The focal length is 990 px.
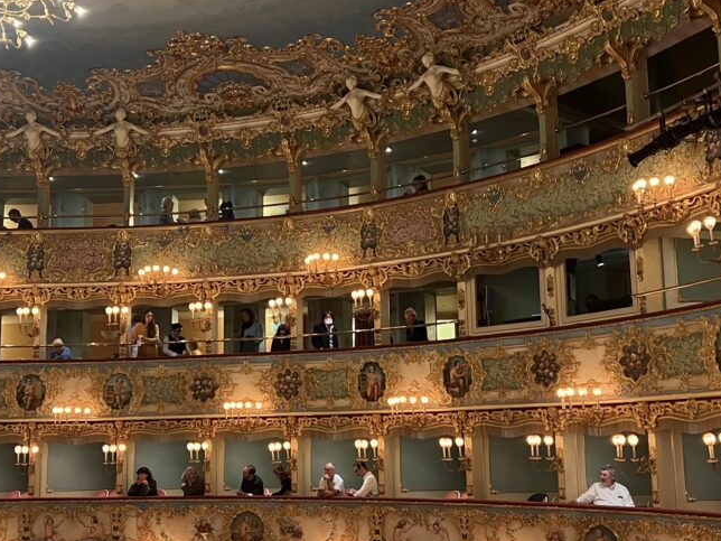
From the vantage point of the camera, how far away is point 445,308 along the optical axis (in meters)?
24.2

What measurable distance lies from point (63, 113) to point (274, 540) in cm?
1111

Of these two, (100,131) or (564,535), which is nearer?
(564,535)

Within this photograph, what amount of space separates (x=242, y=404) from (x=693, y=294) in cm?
944

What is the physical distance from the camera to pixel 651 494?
17938 mm

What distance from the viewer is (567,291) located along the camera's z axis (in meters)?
19.2

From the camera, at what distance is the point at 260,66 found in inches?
833

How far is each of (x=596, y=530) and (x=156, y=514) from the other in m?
9.67

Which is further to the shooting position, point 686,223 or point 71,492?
point 71,492

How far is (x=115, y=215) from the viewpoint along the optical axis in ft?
83.9

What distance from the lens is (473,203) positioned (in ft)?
65.6

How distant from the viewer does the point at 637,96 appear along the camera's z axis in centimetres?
1766

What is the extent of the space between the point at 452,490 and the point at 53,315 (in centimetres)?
1129

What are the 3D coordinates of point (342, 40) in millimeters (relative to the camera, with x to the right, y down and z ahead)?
(-385, -4610, 20057)

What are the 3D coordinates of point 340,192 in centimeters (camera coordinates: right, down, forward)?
(-52, -200, 2544)

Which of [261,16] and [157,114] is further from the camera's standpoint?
[157,114]

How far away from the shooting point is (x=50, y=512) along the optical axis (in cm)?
2115

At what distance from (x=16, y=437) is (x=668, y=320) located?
14.7 metres

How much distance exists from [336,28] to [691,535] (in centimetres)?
1126

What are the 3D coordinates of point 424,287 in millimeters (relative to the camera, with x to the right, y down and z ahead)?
(1522, 407, 23888)

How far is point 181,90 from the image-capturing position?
22.2 metres
